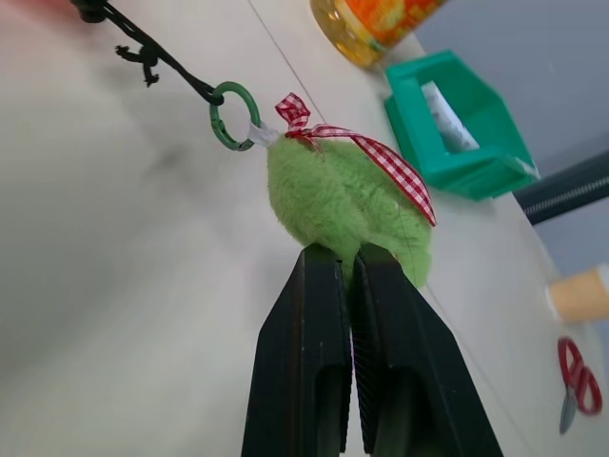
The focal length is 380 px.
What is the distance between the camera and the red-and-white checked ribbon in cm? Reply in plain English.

Estimated at 12 cm.

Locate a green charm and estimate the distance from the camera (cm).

347,205, 10 cm

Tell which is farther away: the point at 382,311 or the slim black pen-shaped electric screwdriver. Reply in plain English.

No slim black pen-shaped electric screwdriver in view, so I can't say.

